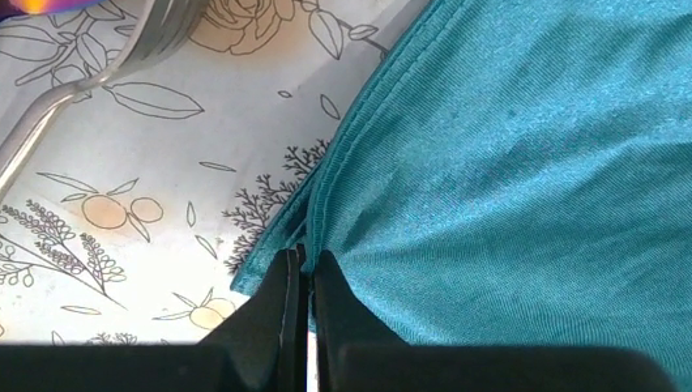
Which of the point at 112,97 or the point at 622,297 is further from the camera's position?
the point at 622,297

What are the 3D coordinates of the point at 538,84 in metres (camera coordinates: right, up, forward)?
(0.047, 0.027, 0.138)

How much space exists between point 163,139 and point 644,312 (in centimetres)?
16.7

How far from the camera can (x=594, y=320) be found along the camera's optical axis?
0.194 meters

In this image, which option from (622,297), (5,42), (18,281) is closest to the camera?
(5,42)

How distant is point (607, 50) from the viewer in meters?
0.136

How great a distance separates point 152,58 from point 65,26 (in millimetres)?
25

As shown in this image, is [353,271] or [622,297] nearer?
[353,271]

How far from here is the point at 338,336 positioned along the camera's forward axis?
0.085m

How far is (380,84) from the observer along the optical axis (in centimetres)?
13.0

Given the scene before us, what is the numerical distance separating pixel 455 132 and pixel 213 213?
6.6 centimetres

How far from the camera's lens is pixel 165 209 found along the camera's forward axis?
14.5 centimetres

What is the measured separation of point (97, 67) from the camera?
0.394ft

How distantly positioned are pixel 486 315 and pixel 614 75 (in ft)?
0.274

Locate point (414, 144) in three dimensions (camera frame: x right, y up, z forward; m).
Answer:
(0.017, 0.013, 0.144)

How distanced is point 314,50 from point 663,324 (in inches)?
6.29

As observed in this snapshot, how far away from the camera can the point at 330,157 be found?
0.139 metres

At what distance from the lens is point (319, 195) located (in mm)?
145

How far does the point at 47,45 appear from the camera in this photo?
116 millimetres

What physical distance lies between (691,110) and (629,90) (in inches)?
0.79

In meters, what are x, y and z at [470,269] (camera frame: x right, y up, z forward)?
(0.037, -0.022, 0.172)

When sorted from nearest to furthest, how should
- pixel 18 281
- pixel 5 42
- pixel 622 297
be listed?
pixel 5 42, pixel 18 281, pixel 622 297
